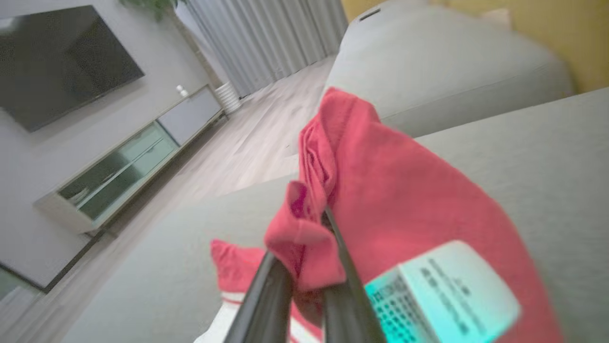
please estimate depth for pixel (116, 87)
Tell me briefly.
The depth of pixel (116, 87) is 2.13 m.

how far away is pixel (75, 56) from the camera in this shot
Tell me briefly.
Looking through the camera, pixel (75, 56) is about 1.87 m away.

Which is further into the scene, pixel (560, 58) or pixel (223, 102)? Tell me briefly.
Between pixel (560, 58) and pixel (223, 102), the one lying at greater depth is pixel (223, 102).

What depth does the camera see pixel (50, 212) at? Tell me briefly.
The z-distance from the camera to pixel (50, 212) is 1.60 m.

Compared with pixel (449, 29), is pixel (421, 129) farther from the camera? Answer yes or no.
No

